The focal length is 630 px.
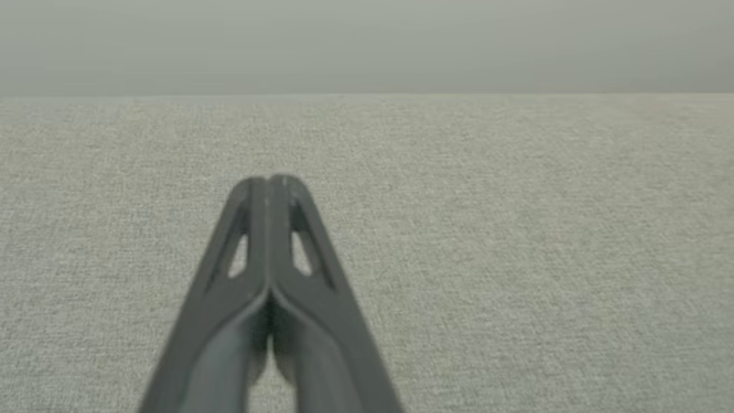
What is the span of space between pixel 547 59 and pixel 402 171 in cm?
42.4

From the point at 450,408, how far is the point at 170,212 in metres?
0.167

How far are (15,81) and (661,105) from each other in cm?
64.8

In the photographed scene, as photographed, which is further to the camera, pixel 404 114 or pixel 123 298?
pixel 404 114

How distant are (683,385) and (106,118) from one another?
354mm

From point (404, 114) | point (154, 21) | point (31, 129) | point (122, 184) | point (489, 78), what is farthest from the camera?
point (489, 78)

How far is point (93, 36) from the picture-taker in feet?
2.097

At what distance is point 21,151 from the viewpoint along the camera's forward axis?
1.168ft

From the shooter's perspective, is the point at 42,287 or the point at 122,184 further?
the point at 122,184

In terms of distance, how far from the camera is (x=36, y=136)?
374 millimetres

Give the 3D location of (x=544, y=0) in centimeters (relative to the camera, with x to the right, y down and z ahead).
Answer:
(18.6, -22.0, 69.3)

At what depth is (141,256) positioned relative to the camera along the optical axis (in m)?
0.296

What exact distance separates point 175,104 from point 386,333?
25.1 cm

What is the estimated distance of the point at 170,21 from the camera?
0.642 meters

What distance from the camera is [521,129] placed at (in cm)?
45.2

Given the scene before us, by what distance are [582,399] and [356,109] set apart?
25.0 centimetres

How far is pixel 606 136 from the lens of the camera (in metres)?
0.455

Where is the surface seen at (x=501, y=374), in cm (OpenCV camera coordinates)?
(5.3, 6.7, 27.5)

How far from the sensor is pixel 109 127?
0.395 meters

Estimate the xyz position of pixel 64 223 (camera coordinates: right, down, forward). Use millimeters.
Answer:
(-157, 10, 307)

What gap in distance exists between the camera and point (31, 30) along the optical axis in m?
0.625

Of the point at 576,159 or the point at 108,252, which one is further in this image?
the point at 576,159

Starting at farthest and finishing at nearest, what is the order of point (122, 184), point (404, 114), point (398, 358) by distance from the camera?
point (404, 114)
point (122, 184)
point (398, 358)
